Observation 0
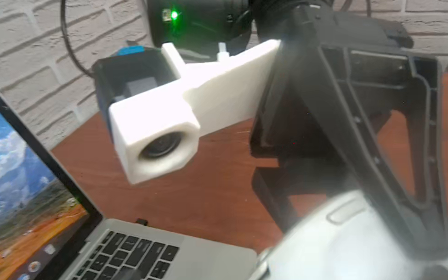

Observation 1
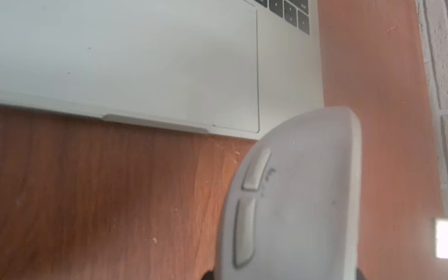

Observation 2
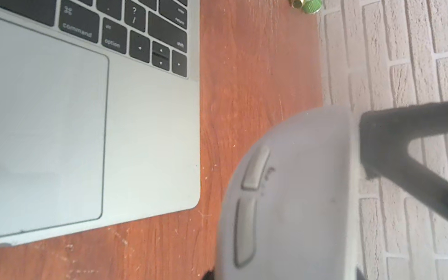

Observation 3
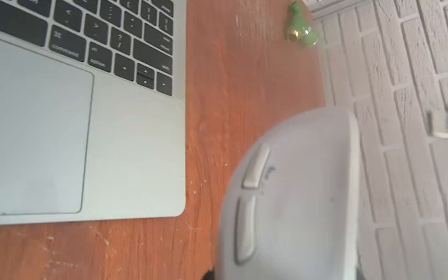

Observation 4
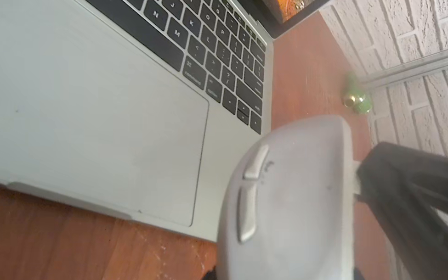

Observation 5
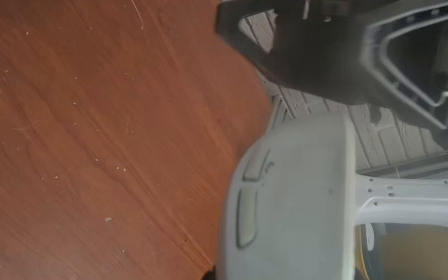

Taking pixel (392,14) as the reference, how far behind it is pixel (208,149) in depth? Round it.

13 inches.

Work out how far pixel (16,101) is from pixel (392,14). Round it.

11 inches.

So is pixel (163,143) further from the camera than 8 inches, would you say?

Yes.

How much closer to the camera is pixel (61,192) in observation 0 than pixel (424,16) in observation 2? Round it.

6 inches.

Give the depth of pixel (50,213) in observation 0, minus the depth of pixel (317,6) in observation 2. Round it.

-6 inches.

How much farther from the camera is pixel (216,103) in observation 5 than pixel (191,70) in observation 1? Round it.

13 inches.

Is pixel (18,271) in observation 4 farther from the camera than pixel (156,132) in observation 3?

No.

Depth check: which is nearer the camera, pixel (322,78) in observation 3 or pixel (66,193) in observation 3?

Pixel (66,193) in observation 3.

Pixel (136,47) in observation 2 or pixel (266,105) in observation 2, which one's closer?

Pixel (136,47) in observation 2.

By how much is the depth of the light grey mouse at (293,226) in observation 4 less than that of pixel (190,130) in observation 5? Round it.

14 inches.

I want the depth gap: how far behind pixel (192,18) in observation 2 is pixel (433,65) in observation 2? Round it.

12 inches.

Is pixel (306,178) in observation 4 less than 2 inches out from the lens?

No.

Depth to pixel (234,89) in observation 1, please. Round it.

8 inches.

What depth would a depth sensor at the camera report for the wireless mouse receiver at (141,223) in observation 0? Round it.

17 inches.

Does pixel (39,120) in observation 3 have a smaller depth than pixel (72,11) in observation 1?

No.

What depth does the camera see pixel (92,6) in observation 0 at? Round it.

28 inches.

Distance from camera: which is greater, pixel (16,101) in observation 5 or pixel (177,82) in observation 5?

Pixel (177,82) in observation 5.

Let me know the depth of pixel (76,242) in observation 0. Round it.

17 inches.

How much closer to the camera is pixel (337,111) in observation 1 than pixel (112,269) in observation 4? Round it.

3 inches.

